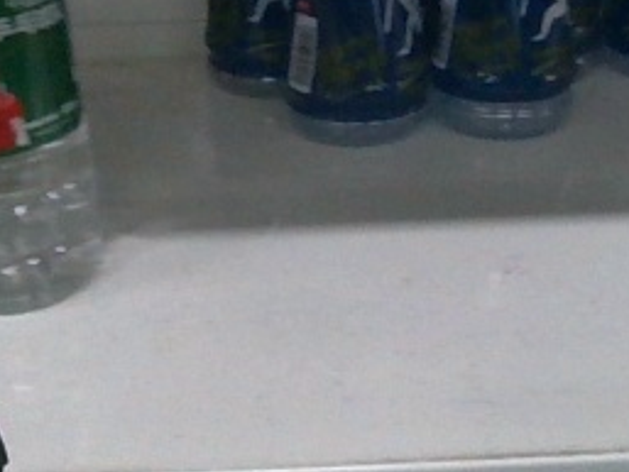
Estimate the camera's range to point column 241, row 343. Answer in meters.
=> 0.336 meters
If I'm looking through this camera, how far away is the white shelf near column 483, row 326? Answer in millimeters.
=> 340 millimeters
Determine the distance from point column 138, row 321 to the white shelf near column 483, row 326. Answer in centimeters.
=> 12.1 centimeters
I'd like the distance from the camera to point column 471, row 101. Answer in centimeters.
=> 46.6 centimeters
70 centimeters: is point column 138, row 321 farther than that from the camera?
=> no
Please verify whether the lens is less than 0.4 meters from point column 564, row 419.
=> yes
